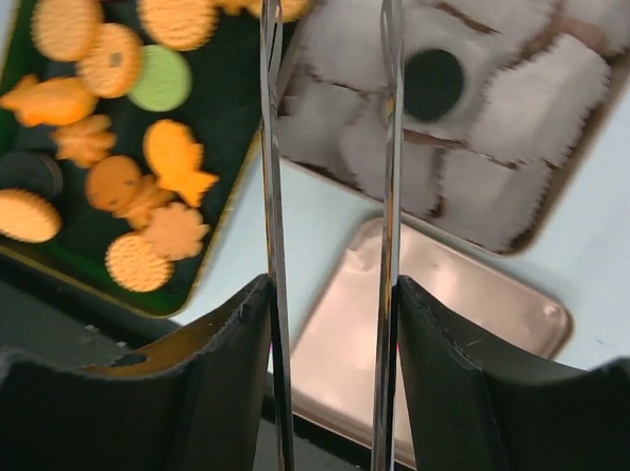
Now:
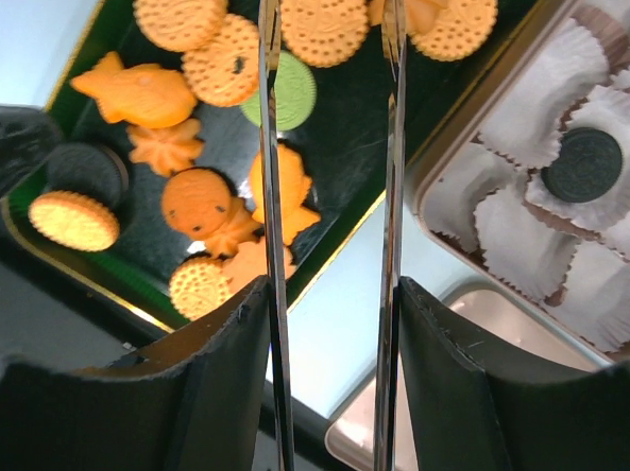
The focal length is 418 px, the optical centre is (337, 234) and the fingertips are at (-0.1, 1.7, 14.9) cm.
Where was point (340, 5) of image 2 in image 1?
out of view
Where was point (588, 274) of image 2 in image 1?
[460, 180]
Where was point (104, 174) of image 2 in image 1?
[38, 172]
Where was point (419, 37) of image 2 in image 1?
[254, 7]
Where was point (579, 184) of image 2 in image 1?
[430, 99]
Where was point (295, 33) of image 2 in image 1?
[160, 27]
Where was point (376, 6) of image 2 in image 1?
out of view
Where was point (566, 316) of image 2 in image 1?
[452, 224]
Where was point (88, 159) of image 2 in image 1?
[25, 163]
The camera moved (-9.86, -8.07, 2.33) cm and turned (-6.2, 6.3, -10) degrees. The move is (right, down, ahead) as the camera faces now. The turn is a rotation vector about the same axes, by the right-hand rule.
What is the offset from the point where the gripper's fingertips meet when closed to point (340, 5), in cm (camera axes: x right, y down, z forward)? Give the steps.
Same point in image 1: out of view, so can't triangulate
Estimated depth ≈ 21.8 cm
Right of the camera ≈ 0.2 cm
Down from the camera ≈ -12.1 cm
From the fingertips = (right, down, depth) − fingertips = (0.2, -12.1, 21.8) − (-0.1, 1.7, 14.9) = (0.3, -13.8, 6.9) cm
Is that point where the fingertips would close? no
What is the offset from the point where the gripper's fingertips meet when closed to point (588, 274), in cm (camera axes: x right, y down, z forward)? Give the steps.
Same point in image 1: (460, 180)
Lens distortion: small
Without the rotation = (460, 180) rotated by (6.2, -6.3, 10) degrees = (425, 154)
Parallax in x = 425 − 588 = -163 px
Pixels from centre = 425 − 337 = 88 px
Depth = (focal length × move right − pixels from centre × move ahead) / parallax = (418 × (-9.86) − 88 × 2.33) / (-163) = (-4121.48 − 205.04) / (-163) = -4326.52 / (-163) = 26.5 cm
Right of the camera ≈ 16.1 cm
Down from the camera ≈ 2.5 cm
From the fingertips = (right, down, depth) − fingertips = (16.1, 2.5, 26.5) − (-0.1, 1.7, 14.9) = (16.2, 0.8, 11.6) cm
Is that point where the fingertips would close? no
